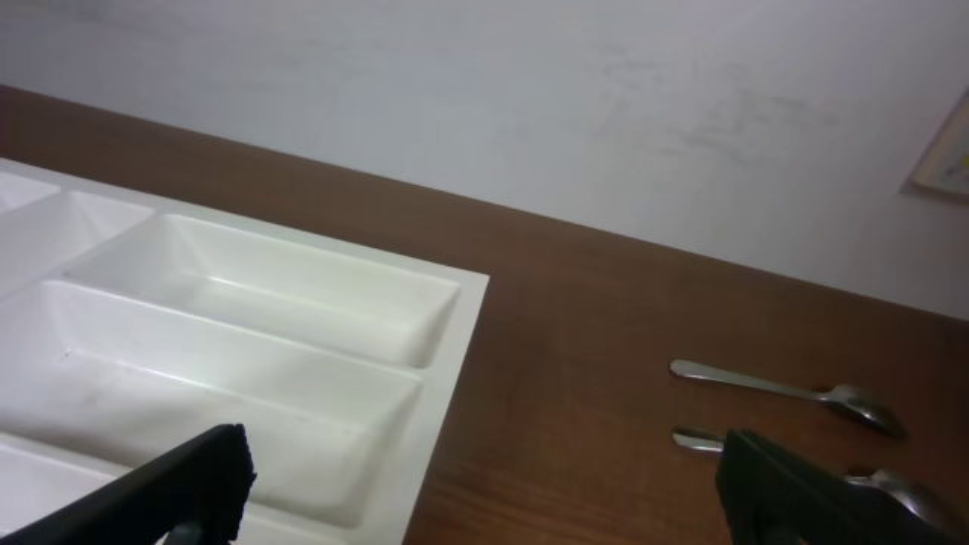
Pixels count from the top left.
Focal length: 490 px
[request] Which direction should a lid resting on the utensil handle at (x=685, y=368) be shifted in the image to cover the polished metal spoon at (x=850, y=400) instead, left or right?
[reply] right
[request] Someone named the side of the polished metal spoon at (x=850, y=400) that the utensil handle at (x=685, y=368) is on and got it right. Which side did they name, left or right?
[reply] left
